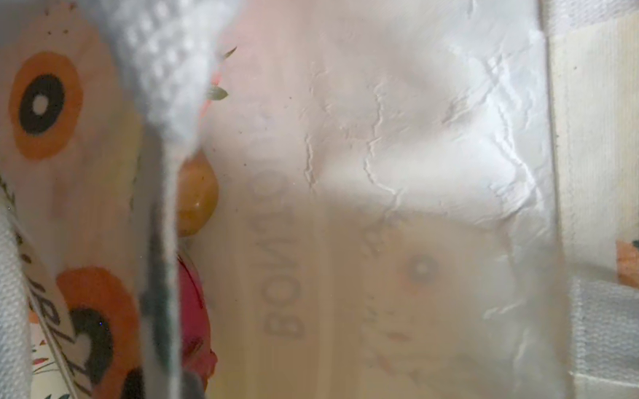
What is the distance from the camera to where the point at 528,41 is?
233mm

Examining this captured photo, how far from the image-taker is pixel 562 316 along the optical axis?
0.918ft

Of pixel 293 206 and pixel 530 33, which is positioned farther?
pixel 293 206

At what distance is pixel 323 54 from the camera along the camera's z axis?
0.890ft

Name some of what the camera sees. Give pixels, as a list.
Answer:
- white strap (3, 383)

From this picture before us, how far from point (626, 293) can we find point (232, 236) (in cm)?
18.6

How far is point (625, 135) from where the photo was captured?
0.25 m

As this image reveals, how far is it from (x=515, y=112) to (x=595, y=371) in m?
0.12

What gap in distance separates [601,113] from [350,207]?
11.7 centimetres

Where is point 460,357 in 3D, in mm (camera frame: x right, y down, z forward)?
(65, 74, 292)

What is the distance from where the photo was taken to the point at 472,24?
0.775 feet

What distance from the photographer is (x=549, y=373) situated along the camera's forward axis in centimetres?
28.4

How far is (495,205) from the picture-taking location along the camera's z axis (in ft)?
0.92

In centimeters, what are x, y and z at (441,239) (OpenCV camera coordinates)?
(5.8, 1.8, 29.1)

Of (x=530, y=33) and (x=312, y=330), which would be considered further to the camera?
(x=312, y=330)

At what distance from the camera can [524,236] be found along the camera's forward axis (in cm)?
28.0

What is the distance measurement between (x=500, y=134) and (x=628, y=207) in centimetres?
5.8
